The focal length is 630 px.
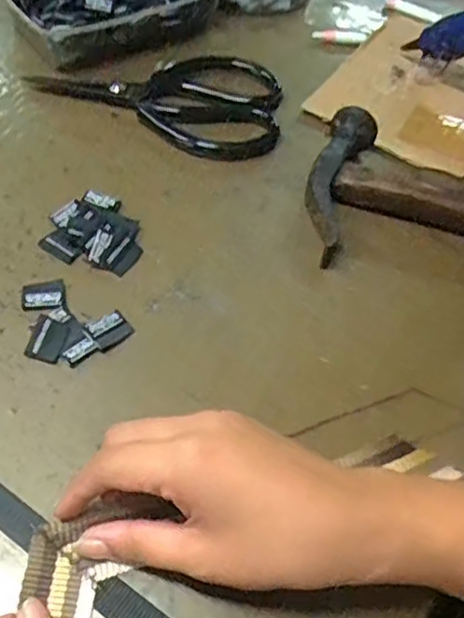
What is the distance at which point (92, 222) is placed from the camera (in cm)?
38.6

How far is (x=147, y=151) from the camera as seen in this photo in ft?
1.469

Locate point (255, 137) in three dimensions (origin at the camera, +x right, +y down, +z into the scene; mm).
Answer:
(16, -121, 456)

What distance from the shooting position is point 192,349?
35.1cm

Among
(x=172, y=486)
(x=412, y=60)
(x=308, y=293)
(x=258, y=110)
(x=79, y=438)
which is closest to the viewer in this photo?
(x=172, y=486)

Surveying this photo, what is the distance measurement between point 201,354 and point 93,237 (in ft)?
0.330

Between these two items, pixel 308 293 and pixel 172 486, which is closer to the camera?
pixel 172 486

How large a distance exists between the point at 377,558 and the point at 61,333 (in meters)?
0.199

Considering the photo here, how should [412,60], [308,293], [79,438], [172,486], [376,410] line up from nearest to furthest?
[172,486] < [79,438] < [376,410] < [308,293] < [412,60]

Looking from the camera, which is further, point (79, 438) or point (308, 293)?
point (308, 293)

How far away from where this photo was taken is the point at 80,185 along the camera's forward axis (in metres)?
0.428

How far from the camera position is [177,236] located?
1.318 feet

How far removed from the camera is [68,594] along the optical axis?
0.861ft

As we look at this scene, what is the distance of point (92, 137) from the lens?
45.4 centimetres

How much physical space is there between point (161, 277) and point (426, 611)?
0.739ft

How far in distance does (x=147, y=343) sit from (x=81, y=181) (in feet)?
0.473

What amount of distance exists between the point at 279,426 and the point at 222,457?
9.2 cm

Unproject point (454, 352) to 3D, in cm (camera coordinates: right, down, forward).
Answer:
(12.7, 2.6, 37.0)

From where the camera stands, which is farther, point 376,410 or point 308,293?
point 308,293

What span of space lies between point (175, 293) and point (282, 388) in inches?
3.42

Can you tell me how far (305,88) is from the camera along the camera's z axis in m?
0.519

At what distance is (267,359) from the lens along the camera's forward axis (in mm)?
352

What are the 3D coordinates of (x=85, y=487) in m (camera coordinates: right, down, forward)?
(-0.062, 0.075, 0.258)
